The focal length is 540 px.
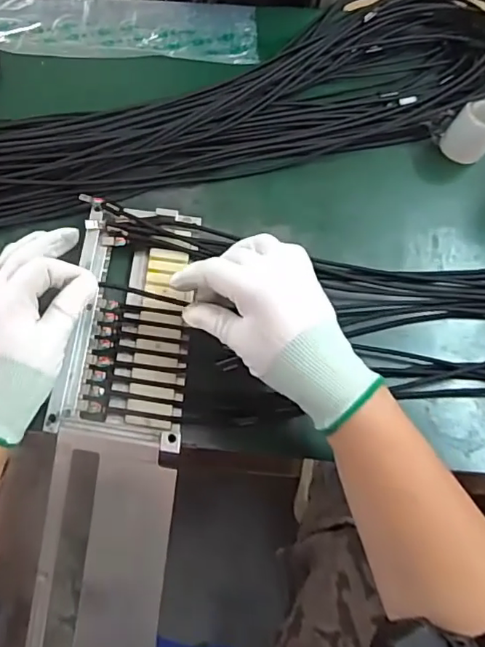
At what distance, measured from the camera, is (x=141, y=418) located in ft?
1.346

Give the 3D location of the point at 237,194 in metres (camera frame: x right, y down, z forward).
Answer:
(-0.008, -0.126, 0.499)

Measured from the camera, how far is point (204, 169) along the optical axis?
49.8cm

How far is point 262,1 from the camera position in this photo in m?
0.585

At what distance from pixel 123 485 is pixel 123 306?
135 mm

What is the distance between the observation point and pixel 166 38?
55.2 cm

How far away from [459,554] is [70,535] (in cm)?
24.1

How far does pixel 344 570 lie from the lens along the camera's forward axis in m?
0.440

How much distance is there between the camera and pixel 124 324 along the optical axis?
43.1cm

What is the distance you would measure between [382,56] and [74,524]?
54.4 centimetres

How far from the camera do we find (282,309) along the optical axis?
0.373 m

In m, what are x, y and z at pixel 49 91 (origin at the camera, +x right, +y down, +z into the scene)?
(-0.212, -0.261, 0.530)

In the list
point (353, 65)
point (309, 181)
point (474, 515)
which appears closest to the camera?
point (474, 515)

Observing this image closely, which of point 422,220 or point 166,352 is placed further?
point 422,220

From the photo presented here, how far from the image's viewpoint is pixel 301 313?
1.248 ft

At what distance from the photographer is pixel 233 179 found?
502 millimetres

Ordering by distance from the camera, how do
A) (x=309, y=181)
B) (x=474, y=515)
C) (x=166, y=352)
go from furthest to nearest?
(x=309, y=181)
(x=166, y=352)
(x=474, y=515)

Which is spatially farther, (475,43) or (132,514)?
(475,43)

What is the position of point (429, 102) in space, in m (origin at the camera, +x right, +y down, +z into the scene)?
(0.174, -0.222, 0.542)

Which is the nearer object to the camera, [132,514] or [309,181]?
[132,514]

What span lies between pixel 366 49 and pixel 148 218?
0.312 meters

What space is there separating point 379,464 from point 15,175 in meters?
0.366

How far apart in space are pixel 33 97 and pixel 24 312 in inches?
11.93
